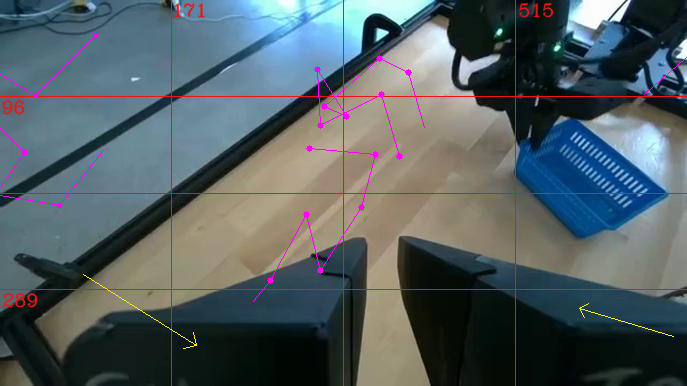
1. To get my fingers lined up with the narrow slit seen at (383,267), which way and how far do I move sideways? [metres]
It's 0.032 m right.
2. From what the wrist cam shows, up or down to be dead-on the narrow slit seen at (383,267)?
Down, as the camera sees it.
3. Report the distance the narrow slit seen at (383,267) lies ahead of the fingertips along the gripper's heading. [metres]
Estimated 0.268 m.
